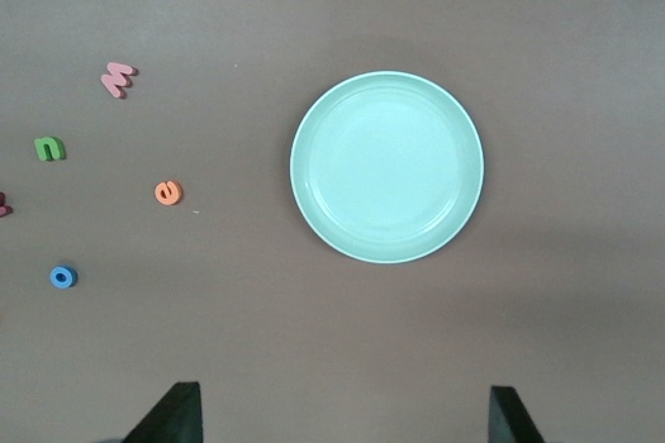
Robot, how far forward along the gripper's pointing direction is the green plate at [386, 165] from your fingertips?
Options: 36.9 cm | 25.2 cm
36.9 cm
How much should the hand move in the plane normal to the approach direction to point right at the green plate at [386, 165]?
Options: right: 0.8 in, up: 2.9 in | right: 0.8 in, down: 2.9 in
right: 0.8 in, up: 2.9 in
